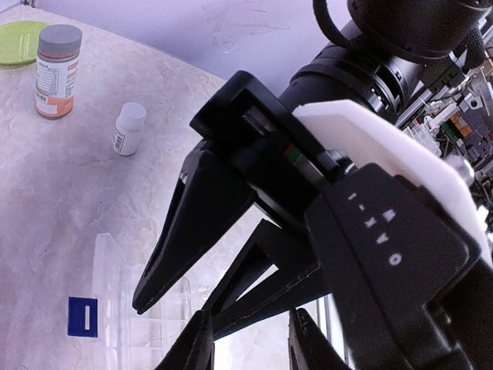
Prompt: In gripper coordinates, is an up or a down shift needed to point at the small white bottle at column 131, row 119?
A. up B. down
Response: A.

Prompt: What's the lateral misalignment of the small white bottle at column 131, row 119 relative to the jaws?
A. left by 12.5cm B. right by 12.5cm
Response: A.

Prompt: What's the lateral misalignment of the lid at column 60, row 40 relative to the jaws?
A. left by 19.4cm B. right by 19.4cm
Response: A.

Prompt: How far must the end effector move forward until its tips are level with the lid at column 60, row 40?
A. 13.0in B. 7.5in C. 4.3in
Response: B.

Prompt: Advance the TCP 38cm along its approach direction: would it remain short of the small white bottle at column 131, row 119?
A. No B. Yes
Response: A.

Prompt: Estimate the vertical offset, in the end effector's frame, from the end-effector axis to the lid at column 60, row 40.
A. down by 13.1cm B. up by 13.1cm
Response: B.

